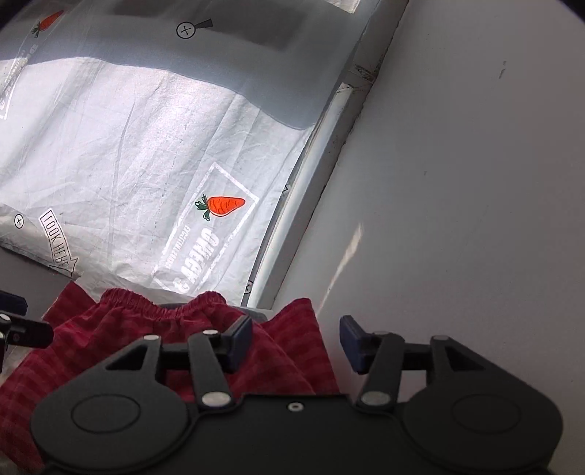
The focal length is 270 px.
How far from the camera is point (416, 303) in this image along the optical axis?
6.88 inches

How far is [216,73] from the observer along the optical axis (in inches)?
11.65

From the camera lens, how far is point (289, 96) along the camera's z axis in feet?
1.052

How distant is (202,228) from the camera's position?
378 mm

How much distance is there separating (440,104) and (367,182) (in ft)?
0.399

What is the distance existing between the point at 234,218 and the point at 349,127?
21.3 centimetres

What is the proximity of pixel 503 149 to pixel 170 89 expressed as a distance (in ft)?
1.257

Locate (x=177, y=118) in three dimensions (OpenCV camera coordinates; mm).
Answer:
(-167, -185, 317)

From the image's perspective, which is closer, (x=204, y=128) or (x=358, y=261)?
(x=358, y=261)

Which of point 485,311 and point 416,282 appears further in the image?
point 416,282

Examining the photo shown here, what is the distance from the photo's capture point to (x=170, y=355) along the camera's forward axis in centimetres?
8.2

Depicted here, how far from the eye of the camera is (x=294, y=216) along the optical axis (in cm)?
40.5

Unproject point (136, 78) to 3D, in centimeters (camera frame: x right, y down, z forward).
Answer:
(-22.8, -24.6, 27.4)

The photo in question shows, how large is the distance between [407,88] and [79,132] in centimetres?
46.2

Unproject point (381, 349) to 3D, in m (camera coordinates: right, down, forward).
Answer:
(0.027, 0.031, 0.082)

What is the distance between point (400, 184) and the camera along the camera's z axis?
23.0cm

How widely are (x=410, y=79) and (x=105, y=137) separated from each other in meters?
0.424

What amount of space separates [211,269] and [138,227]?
13.9 centimetres

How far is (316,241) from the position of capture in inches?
14.76

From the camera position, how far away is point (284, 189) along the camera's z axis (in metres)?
0.379

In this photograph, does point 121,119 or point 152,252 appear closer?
point 121,119

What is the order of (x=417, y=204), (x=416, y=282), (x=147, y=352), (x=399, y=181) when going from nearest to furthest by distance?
(x=147, y=352) → (x=416, y=282) → (x=417, y=204) → (x=399, y=181)

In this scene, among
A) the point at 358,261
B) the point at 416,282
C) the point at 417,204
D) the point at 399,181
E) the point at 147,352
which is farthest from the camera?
the point at 358,261
